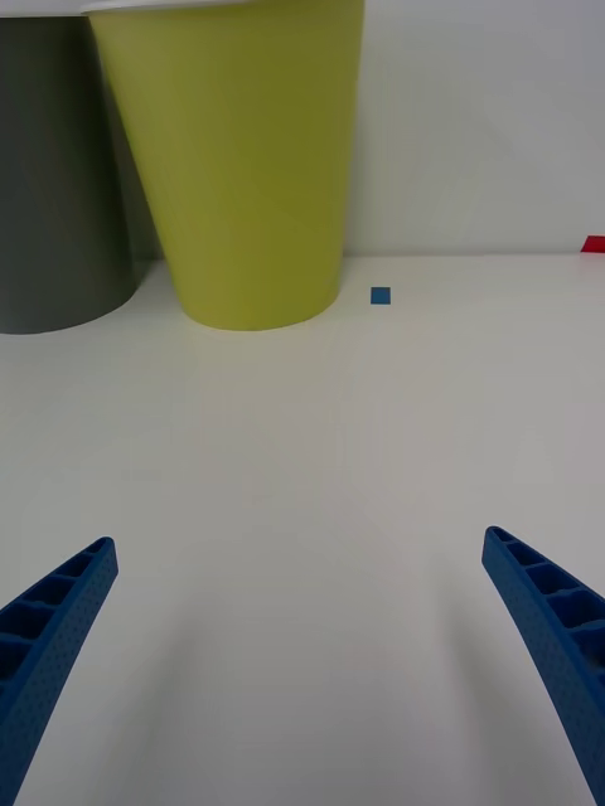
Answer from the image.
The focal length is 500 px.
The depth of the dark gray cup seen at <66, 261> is 42.4 centimeters.
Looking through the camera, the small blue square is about 48.2 centimeters away.
